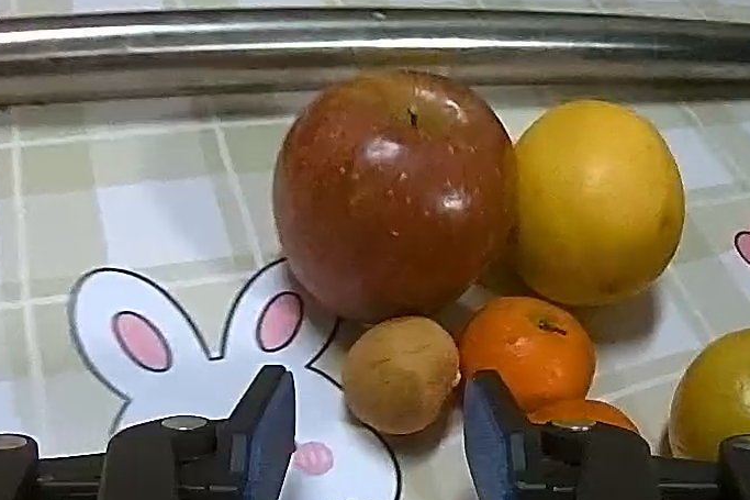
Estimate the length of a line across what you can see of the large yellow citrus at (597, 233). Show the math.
Physical span ≈ 5.5 cm
Endpoints: (596, 307), (601, 101)
Span in the image = √((601 − 596)² + (307 − 101)²) = 206 px
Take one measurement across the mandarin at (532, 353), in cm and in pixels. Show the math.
Physical span ≈ 3.3 cm
Endpoints: (471, 315), (590, 390)
Span in the image = √((590 − 471)² + (390 − 315)²) = 141 px
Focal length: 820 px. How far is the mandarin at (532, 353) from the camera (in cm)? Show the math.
Distance = focal length × physical span ÷ span in the image = 820 × 3.3 ÷ 141 = 19.2 cm
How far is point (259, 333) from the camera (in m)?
0.202
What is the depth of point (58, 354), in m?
0.184
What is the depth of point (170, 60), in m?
0.244
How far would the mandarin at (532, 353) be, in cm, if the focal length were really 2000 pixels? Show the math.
Distance = focal length × physical span ÷ span in the image = 2000 × 3.3 ÷ 141 = 46.8 cm
